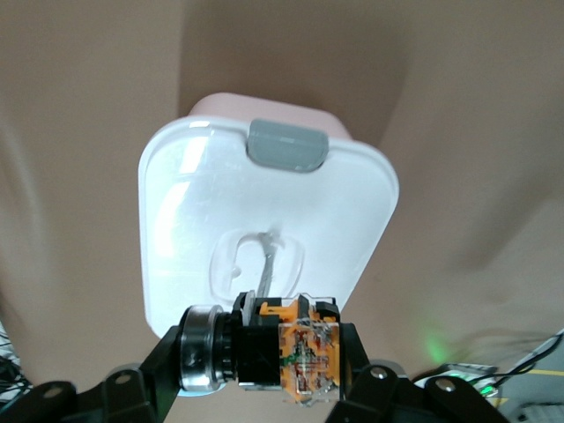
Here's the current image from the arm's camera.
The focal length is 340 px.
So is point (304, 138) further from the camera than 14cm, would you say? yes
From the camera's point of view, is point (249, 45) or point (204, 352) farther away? point (249, 45)
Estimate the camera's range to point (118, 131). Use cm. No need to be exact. 42cm
